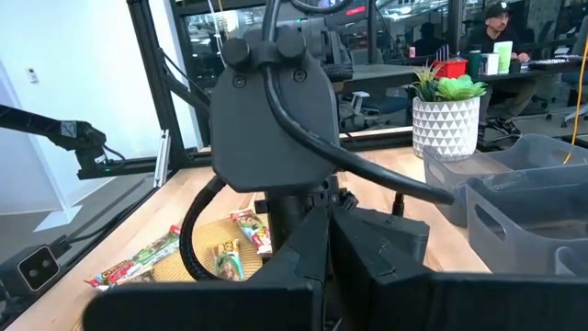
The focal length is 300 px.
Question: I need to know if the point at [287, 313] is closer than 6.6 centimetres to the camera.
Answer: yep

Question: nearer the camera? the point at [549, 82] or the point at [503, 20]
Answer: the point at [503, 20]

Question: Which is further into the scene, the point at [453, 58] or the point at [573, 80]?
Answer: the point at [573, 80]

